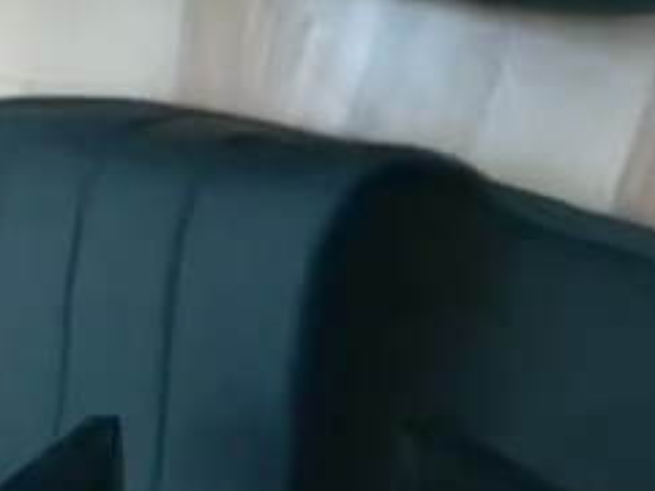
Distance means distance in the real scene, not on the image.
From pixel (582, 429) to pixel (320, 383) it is five centimetres.
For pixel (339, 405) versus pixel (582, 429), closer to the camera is pixel (339, 405).
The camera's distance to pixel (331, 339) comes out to eleven centimetres.
